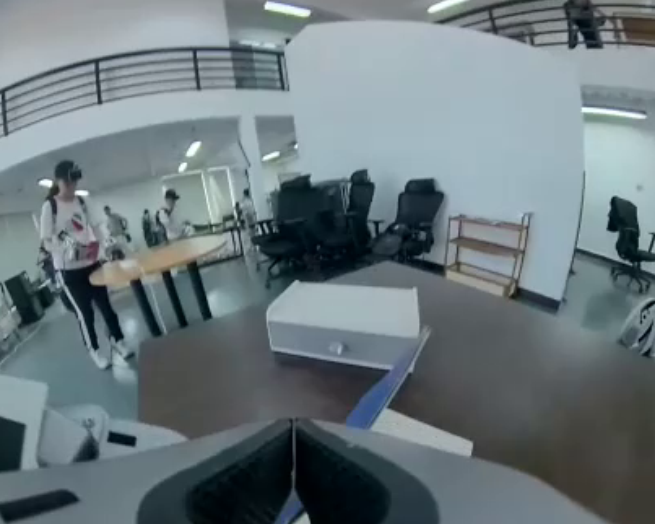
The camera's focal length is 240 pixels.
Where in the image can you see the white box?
[343, 321]
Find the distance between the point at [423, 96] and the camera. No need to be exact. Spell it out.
two thousand three hundred seventy-eight millimetres
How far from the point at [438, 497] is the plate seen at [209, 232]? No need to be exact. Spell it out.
no plate in this image
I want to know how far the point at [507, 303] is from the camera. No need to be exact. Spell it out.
five hundred forty-five millimetres
